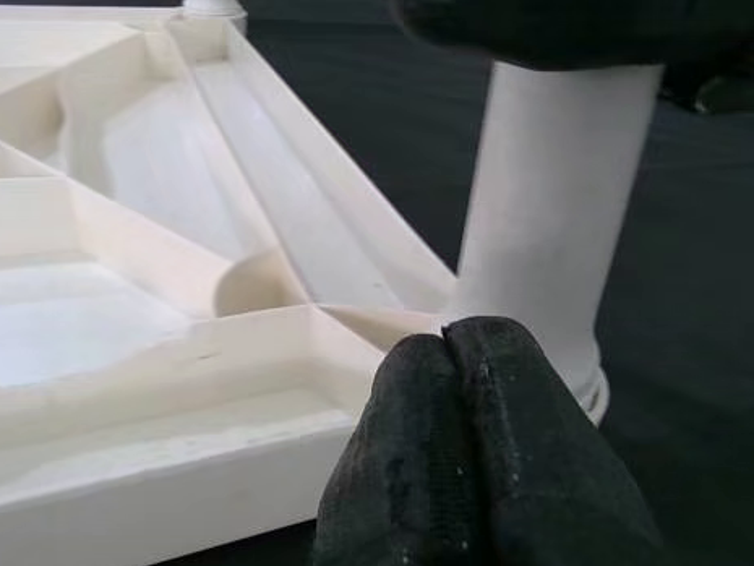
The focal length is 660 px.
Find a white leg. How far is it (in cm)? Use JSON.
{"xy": [563, 133], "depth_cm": 14.7}
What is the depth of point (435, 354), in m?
0.084
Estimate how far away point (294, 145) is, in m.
0.344
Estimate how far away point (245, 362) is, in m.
0.190
